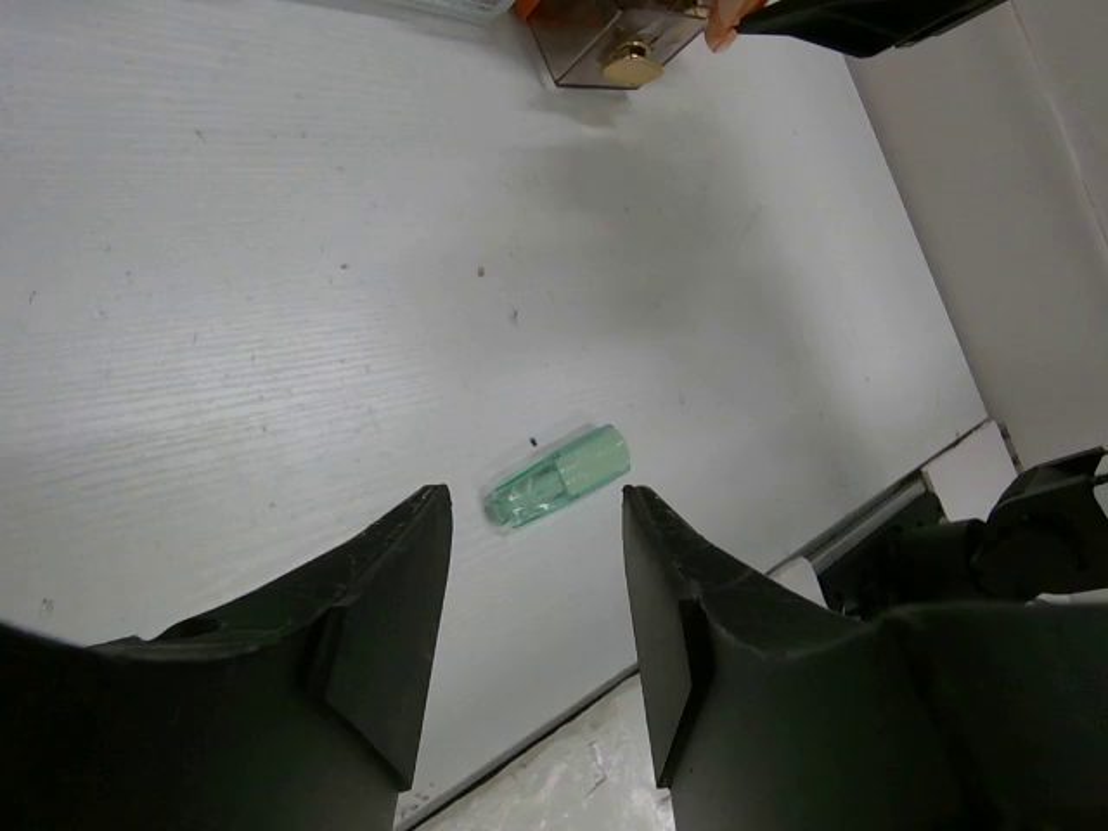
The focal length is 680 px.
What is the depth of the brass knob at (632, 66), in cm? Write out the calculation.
Real span ≈ 2.5 cm
Opposite edges: (612, 81), (648, 56)
Span in pixels = √((648 − 612)² + (81 − 56)²) = 44 px
Distance from the camera = focal length × real span ÷ span in pixels = 680 × 2.5 ÷ 44 = 38.6 cm
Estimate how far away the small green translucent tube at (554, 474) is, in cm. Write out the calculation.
Real span ≈ 2.5 cm
Opposite edges: (545, 457), (569, 503)
Span in pixels = √((569 − 545)² + (503 − 457)²) = 52 px
Distance from the camera = focal length × real span ÷ span in pixels = 680 × 2.5 ÷ 52 = 32.7 cm
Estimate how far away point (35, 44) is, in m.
0.240
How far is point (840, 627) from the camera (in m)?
0.069
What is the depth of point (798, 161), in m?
0.582
